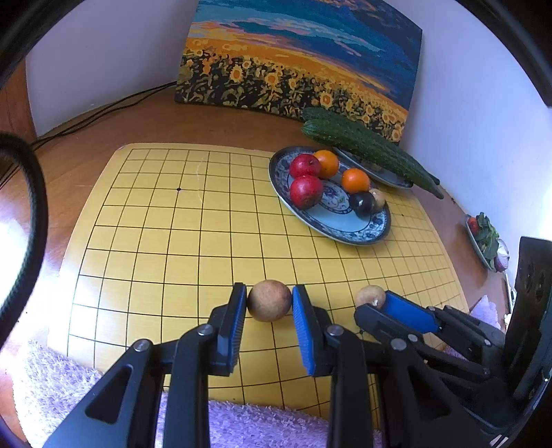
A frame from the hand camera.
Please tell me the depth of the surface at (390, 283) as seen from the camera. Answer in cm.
17.9 cm
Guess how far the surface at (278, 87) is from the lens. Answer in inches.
12.2 in
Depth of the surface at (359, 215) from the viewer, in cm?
20.9 cm
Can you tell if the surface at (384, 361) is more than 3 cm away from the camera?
yes
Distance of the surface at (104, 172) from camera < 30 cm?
yes
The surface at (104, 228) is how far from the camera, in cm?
13.4 cm
